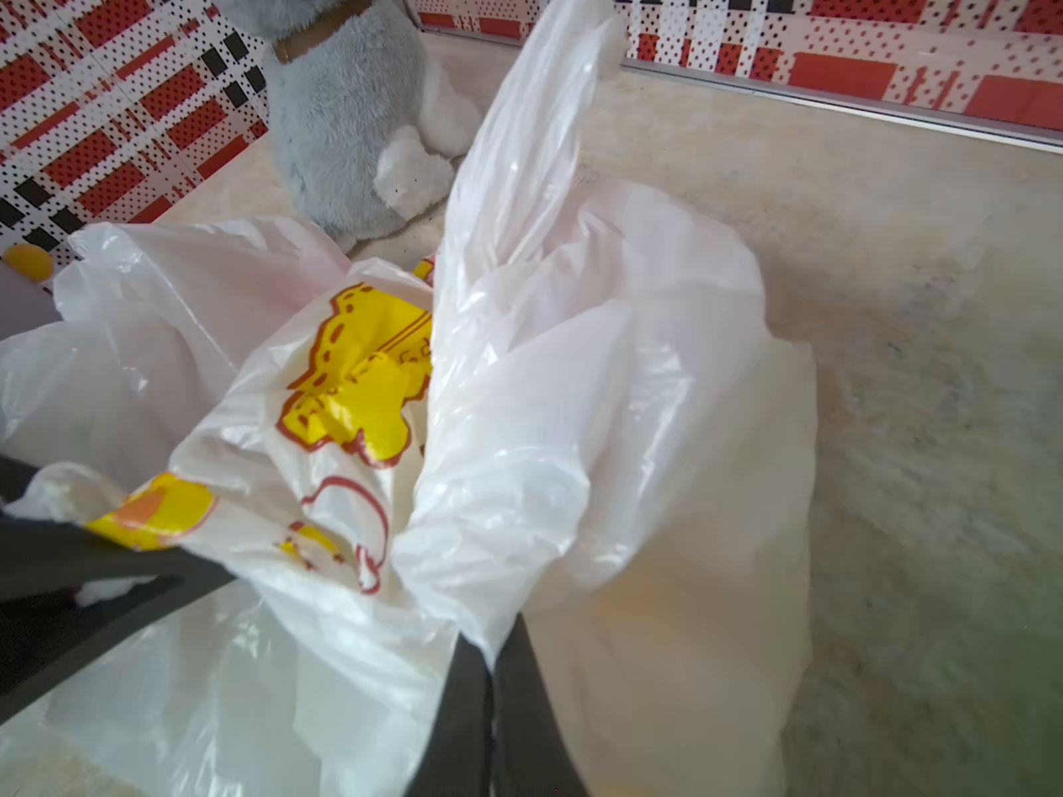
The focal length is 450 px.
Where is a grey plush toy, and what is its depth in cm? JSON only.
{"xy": [342, 123], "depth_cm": 31.1}
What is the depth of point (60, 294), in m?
0.178
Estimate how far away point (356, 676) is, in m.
0.104
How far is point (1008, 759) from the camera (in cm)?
14.5
